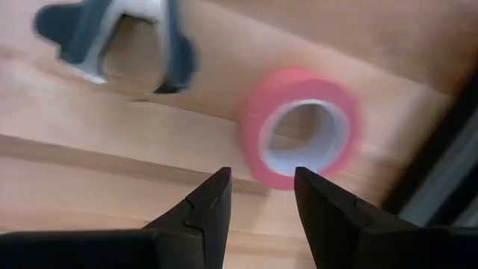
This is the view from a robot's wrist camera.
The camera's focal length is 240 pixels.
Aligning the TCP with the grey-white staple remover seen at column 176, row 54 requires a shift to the left.
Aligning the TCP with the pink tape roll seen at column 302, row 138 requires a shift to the right.
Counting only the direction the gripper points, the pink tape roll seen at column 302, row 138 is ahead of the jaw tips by 0.03 m.
